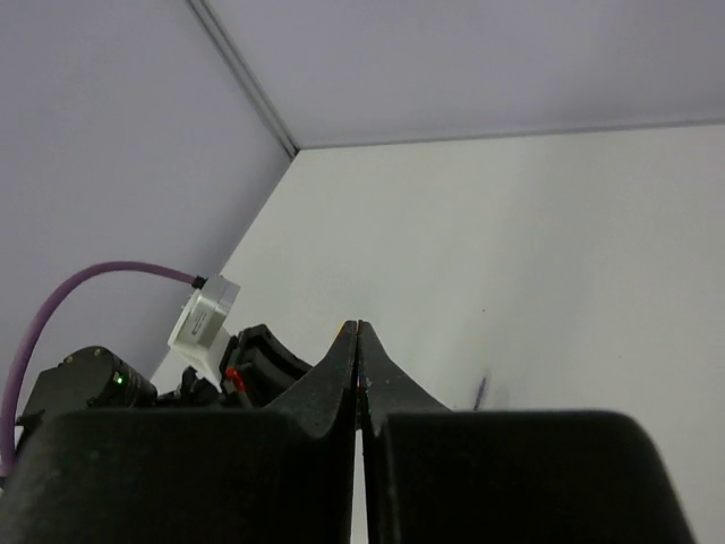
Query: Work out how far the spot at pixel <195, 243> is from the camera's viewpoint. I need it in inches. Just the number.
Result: 35.4
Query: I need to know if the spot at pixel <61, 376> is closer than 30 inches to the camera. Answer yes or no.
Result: Yes
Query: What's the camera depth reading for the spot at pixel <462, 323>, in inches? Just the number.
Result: 23.6
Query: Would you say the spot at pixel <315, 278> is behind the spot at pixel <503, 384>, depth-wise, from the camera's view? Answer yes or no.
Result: Yes
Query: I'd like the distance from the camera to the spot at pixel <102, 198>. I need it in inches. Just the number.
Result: 29.0
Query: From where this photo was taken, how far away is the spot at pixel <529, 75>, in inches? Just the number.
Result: 27.7
